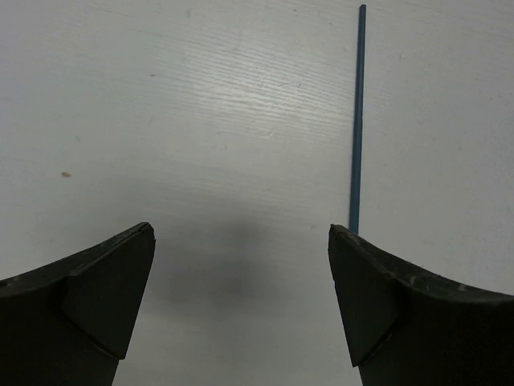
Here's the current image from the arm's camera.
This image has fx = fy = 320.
What's the along-axis gap between the gripper tips and the dark blue stick? (Unit: cm) No need to be exact. -> The dark blue stick is 16 cm ahead.
right shift needed to reach the dark blue stick? Answer yes or no. -> yes
